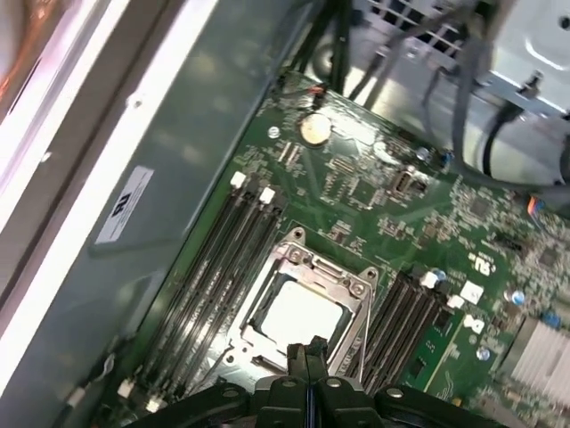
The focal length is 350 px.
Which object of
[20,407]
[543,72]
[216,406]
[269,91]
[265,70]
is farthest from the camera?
[269,91]

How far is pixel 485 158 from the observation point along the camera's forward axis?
0.244 meters

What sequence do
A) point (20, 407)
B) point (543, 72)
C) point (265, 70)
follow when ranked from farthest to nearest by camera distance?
1. point (265, 70)
2. point (543, 72)
3. point (20, 407)

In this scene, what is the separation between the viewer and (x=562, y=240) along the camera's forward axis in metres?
0.239

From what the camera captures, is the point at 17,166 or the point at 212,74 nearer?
the point at 212,74

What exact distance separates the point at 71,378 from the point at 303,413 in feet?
0.454

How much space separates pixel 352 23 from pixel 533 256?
0.681 feet

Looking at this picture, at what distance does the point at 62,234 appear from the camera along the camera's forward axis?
0.085 meters

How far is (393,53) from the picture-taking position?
252 mm

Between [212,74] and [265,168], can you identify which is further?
[265,168]

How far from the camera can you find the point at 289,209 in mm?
237

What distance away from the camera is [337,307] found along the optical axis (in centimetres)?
22.8

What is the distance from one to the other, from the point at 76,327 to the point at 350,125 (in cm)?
19.3

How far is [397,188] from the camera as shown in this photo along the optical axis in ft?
0.739

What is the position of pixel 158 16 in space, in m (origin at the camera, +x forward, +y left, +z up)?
(0.085, 0.031, 0.049)

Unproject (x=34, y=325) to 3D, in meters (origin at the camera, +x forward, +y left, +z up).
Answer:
(0.085, 0.061, -0.026)

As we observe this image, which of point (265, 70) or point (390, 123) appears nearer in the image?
point (265, 70)

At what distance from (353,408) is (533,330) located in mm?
199

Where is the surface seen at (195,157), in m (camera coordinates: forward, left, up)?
(0.173, 0.043, 0.030)

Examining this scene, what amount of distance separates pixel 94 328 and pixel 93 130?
0.115m

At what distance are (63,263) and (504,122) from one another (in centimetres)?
27.4

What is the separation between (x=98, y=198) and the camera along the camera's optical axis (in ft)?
0.279

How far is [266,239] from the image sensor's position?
0.234m
